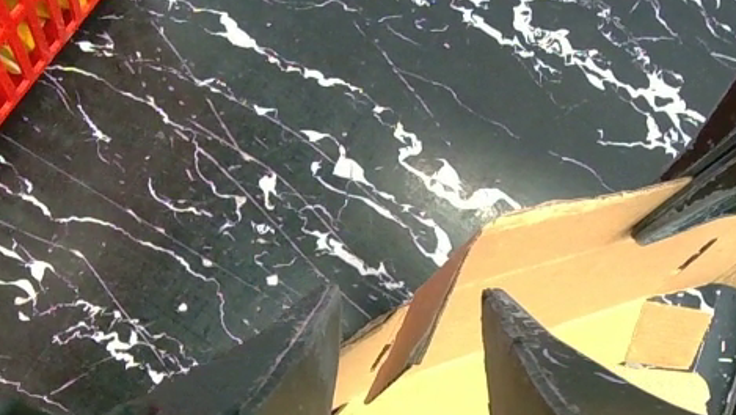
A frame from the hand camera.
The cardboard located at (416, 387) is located 0.14 m from the end effector's fingertips.
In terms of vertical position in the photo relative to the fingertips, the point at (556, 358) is further down.
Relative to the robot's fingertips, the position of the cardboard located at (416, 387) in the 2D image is lower.
